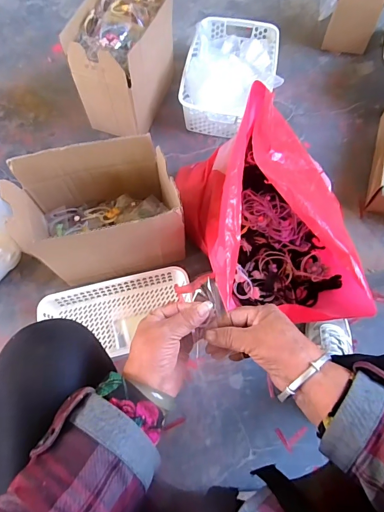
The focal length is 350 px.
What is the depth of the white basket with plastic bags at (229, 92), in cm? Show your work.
Endpoints: (230, 17), (230, 138)
Actual size ~ 28.3 cm
Size in the image = 138 - 17 = 121 px
Distance from the camera = focal length * actual size / size in the image = 350 * 28.3 / 121 = 81.9 cm
